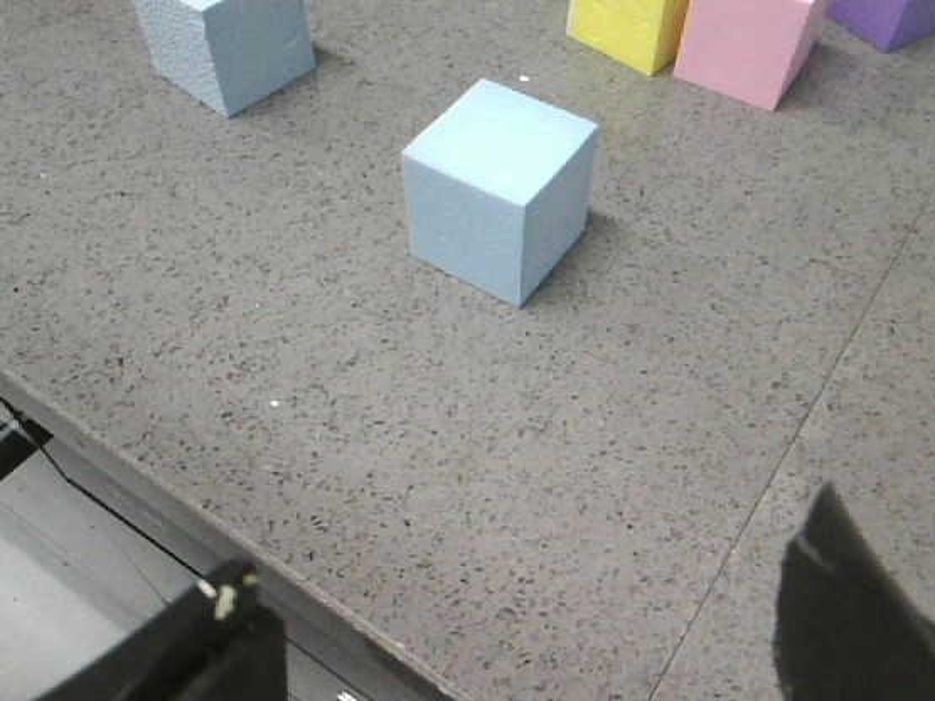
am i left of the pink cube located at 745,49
yes

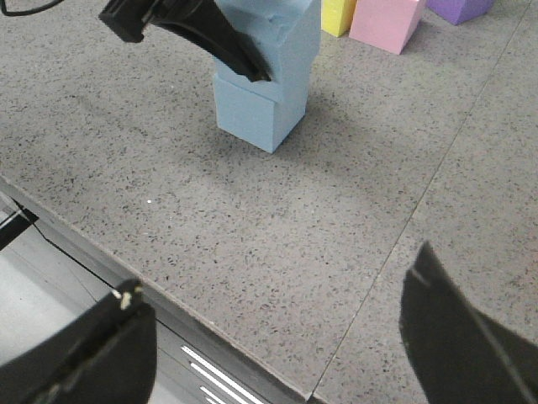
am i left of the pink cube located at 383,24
yes

